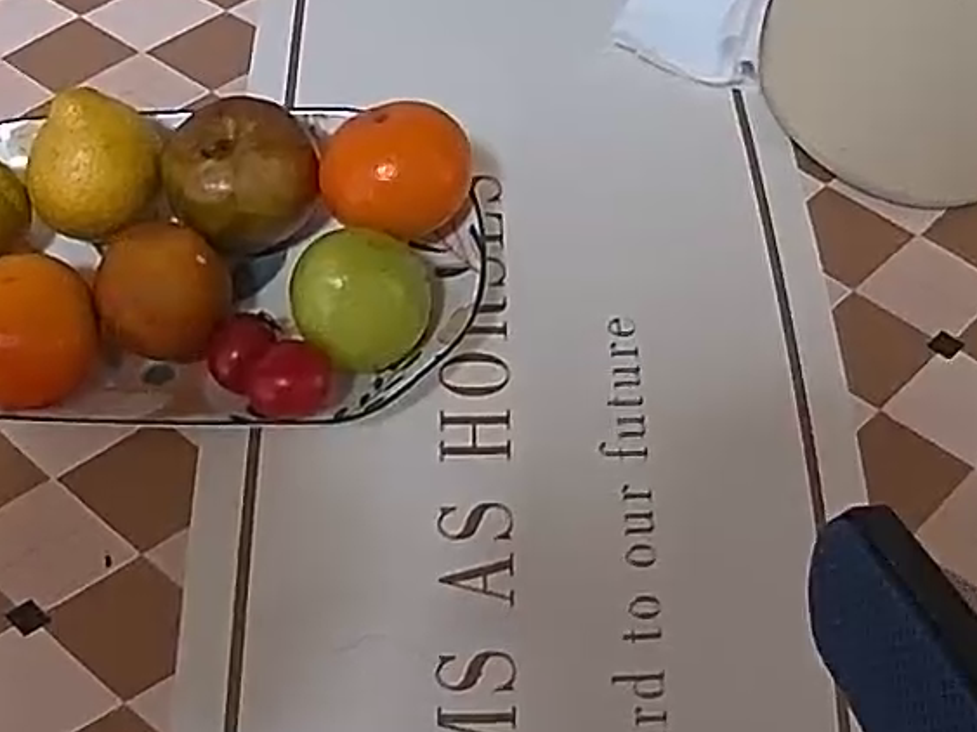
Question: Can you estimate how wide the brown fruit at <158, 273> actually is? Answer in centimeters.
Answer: 5.3 cm

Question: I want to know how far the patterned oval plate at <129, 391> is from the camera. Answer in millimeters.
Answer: 422 mm

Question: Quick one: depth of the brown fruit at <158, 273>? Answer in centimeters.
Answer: 40.1 cm

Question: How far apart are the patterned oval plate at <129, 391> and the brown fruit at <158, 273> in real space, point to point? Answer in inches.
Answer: 2.2 in

